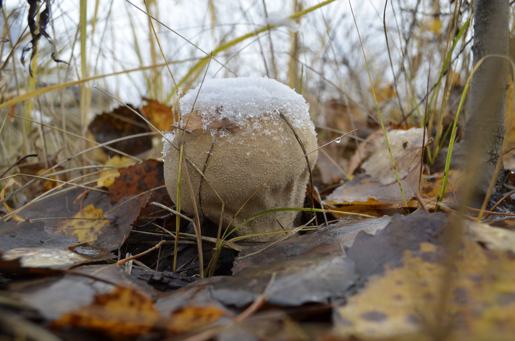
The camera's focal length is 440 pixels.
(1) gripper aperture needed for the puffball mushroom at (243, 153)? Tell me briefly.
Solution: 61 mm
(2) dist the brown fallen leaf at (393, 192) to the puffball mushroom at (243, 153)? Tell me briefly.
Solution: ~85 mm
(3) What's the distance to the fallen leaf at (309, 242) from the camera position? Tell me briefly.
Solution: 148 mm, roughly.
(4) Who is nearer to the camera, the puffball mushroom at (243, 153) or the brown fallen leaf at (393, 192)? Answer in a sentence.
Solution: It's the puffball mushroom.
